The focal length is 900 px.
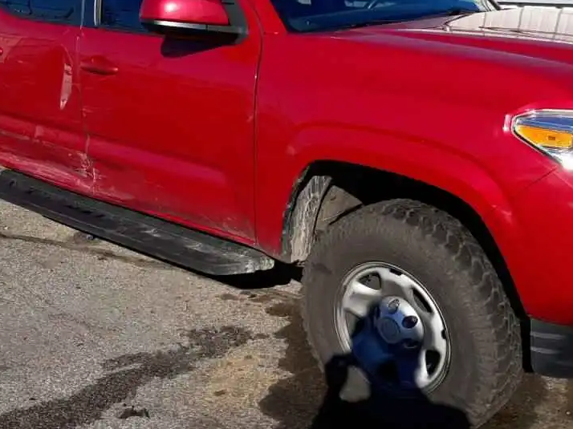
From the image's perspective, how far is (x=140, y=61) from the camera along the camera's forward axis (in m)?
3.91

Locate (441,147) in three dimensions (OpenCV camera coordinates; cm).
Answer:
(50, -22, 285)

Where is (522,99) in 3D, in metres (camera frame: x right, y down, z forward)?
(0.72, -0.35, 2.70)

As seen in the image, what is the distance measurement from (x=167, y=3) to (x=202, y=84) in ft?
1.24

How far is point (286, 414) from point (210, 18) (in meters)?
1.55

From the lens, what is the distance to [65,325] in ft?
14.2

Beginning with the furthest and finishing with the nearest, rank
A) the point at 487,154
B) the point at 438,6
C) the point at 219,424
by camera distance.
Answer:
the point at 438,6
the point at 219,424
the point at 487,154

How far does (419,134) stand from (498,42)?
0.49 metres

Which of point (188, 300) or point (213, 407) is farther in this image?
point (188, 300)

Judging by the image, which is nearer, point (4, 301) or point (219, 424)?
point (219, 424)

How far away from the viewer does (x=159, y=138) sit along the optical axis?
12.8 ft

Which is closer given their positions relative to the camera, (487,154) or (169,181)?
(487,154)

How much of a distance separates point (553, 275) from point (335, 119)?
3.07ft

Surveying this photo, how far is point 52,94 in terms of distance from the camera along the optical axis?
4452 millimetres

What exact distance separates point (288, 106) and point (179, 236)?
1.01 m

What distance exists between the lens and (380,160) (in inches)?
119

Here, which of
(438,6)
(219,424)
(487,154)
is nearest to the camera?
(487,154)

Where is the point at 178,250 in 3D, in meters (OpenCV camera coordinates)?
(-0.47, 0.15, 3.94)

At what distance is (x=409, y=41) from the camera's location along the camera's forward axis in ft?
10.3

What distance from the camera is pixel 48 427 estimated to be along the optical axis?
3391mm

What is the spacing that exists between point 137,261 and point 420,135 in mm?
2690

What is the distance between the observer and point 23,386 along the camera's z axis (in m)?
3.72

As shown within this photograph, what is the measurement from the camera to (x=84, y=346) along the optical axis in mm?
4085
